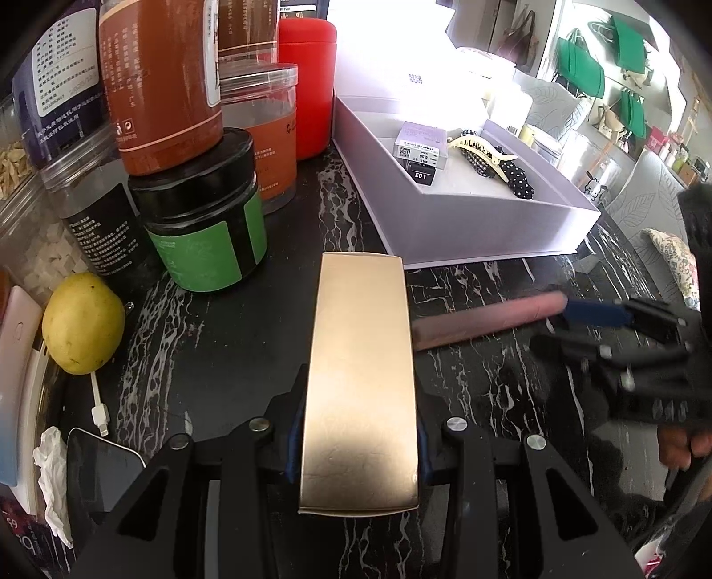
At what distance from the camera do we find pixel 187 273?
5.04 inches

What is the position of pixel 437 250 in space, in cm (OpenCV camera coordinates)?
(5.3, -3.3, 16.8)

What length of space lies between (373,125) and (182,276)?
0.276 metres

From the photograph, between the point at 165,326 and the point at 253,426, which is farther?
the point at 165,326

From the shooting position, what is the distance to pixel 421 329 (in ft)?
0.460

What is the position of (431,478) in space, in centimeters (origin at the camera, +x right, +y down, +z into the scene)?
(2.2, 5.1, 6.4)

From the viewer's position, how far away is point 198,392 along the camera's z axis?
4.52 inches

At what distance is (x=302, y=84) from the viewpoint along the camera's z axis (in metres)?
0.176

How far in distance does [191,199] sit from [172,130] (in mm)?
34

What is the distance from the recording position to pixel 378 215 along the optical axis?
7.43 inches

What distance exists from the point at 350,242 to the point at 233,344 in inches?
3.98

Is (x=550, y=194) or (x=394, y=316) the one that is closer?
(x=394, y=316)

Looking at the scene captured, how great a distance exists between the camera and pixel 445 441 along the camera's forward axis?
73 millimetres

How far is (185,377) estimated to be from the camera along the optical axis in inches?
4.64

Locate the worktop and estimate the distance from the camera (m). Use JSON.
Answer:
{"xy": [249, 338], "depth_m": 0.136}

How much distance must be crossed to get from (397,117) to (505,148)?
0.147m

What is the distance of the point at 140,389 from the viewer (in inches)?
4.27
